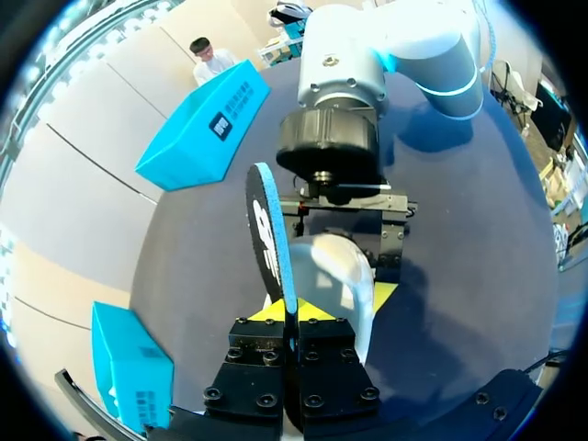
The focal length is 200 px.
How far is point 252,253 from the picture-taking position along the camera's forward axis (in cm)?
28.7

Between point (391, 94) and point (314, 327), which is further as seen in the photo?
point (391, 94)

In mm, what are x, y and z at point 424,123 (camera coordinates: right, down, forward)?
(227, -174, 242)

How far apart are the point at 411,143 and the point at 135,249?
5.951ft

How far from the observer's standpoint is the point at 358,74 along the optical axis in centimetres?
12.6

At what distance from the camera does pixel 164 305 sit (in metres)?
0.335

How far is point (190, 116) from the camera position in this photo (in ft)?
1.865

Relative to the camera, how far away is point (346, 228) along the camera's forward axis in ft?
0.785

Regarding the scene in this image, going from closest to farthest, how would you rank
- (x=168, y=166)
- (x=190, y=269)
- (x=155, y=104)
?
(x=190, y=269) → (x=168, y=166) → (x=155, y=104)

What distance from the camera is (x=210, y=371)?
230 millimetres

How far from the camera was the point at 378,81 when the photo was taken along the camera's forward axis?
0.132 m

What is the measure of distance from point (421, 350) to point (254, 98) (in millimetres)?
632

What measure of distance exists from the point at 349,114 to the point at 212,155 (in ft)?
1.135

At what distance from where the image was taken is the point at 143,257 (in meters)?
0.459

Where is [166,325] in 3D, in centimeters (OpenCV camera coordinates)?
(-26.9, 21.5, 31.1)

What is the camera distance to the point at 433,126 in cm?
23.3

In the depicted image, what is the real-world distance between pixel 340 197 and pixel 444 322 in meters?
0.179

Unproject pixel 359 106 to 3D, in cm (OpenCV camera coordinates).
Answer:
(5.8, -10.3, 13.9)

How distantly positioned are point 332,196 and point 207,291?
0.264m

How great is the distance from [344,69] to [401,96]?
266 millimetres

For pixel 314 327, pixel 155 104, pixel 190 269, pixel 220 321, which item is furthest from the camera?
pixel 155 104

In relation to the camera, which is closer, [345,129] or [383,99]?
[345,129]
